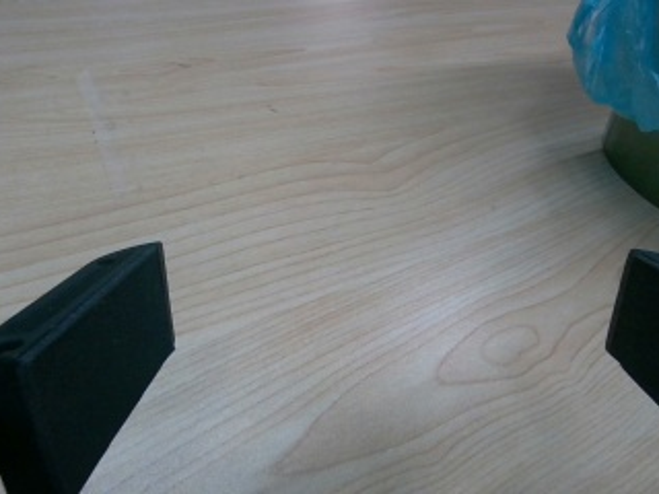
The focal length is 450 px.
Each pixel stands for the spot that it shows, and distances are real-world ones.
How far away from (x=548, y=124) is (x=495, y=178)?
8.3 cm

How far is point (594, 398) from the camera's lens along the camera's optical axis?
13.9 cm

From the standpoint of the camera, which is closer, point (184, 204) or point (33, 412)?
point (33, 412)

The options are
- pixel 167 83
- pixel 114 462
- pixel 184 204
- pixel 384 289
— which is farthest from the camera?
pixel 167 83

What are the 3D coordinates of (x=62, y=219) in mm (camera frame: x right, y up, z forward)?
(-111, 12, 189)

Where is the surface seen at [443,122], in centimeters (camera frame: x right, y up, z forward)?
(7.0, 7.6, 27.1)

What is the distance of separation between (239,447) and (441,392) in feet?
0.206

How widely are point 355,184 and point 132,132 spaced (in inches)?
4.88

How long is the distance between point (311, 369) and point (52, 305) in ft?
0.298

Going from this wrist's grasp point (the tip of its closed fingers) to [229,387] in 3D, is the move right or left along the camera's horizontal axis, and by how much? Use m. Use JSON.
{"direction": "left", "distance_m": 0.045}

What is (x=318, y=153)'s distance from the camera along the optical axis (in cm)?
23.8

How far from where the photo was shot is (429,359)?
14.8 centimetres

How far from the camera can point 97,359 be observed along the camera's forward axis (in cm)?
6.6

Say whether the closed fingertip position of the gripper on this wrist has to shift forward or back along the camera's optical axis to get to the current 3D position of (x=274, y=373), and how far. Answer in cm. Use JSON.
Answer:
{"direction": "forward", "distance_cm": 3.0}

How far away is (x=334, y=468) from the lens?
0.121 metres

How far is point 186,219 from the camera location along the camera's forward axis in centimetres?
19.4

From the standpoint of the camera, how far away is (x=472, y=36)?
0.397 m

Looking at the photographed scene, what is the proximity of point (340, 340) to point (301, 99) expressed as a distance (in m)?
0.182

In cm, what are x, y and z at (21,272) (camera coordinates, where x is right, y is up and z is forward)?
(-11.3, -0.9, 16.7)

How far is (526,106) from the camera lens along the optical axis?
295mm

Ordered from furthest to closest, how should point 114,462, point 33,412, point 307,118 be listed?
point 307,118, point 114,462, point 33,412

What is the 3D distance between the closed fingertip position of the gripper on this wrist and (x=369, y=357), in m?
0.047

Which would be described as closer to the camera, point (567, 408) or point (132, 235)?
point (567, 408)

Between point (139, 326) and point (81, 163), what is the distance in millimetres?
176

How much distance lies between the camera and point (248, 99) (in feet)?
0.912

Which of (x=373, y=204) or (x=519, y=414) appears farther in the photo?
(x=373, y=204)

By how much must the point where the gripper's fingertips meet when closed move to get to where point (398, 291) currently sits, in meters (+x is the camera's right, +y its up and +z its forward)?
(0.011, -0.010, 0.057)
